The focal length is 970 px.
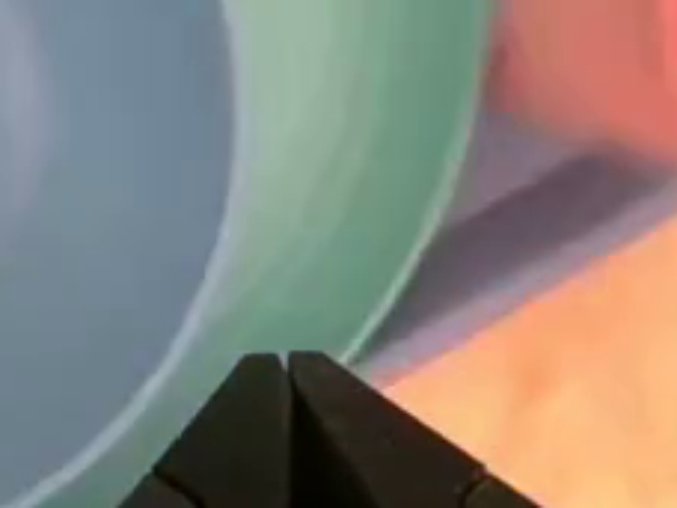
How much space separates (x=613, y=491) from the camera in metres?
0.31

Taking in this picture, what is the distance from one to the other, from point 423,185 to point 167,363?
7.8 centimetres

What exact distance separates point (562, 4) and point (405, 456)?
0.497 feet

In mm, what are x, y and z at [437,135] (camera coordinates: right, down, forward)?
(22, -28, 233)

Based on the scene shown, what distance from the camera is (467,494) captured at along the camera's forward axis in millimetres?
73

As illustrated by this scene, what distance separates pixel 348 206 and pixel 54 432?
0.293 ft

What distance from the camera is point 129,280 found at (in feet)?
0.65

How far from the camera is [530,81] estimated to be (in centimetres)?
23.4

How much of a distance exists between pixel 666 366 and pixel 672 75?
15.6 centimetres

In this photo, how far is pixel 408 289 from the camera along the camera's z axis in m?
0.25

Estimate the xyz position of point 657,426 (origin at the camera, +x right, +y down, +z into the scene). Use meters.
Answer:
(0.095, 0.052, 0.312)

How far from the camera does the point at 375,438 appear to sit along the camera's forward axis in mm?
84

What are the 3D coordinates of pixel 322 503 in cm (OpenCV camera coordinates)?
(-0.2, 2.2, 8.6)

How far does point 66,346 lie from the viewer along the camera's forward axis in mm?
198

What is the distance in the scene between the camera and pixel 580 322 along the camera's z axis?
0.30 metres

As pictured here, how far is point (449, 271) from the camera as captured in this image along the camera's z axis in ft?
0.84
